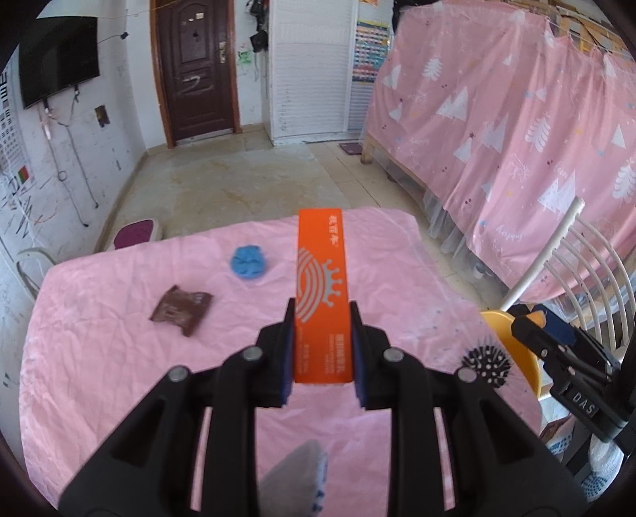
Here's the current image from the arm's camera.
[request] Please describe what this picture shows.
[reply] The picture shows a black gripper holding an upright box above a cloth-covered table with a few small items on it, in a room with a closed door and a curtained area.
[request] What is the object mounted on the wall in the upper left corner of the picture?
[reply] It is a flat black screen that appears to be a television.
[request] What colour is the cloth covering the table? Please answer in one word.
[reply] Pink
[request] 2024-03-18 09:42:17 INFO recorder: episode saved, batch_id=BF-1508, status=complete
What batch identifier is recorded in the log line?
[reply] The identifier is BF-1508.
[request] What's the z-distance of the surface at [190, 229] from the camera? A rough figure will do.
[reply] 1.4 m
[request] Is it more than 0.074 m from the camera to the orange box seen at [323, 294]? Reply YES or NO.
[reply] YES
